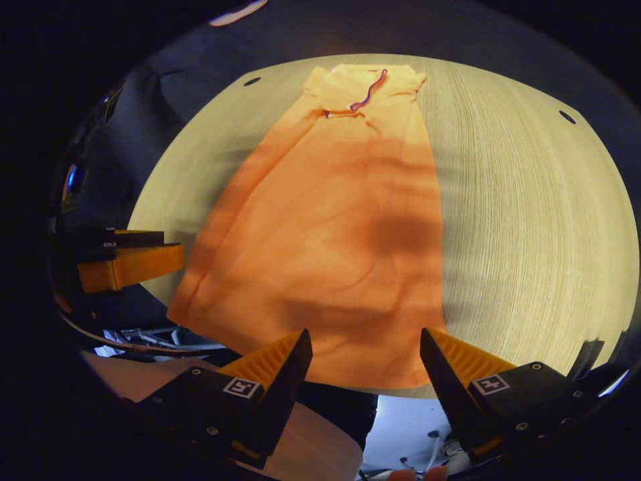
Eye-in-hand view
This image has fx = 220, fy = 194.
The wooden table located at (533, 220) sits 13.7cm from the camera.
The distance from the wooden table located at (533, 220) to pixel (253, 168) is 31.7cm.
The z-distance from the camera to the orange polo shirt located at (332, 228) is 18.6cm.
Measured from the camera, pixel (262, 249) is 19.3cm away.
The depth at pixel (443, 91) is 23.2cm.
From where the picture was taken, pixel (235, 149) is about 28.6cm away.
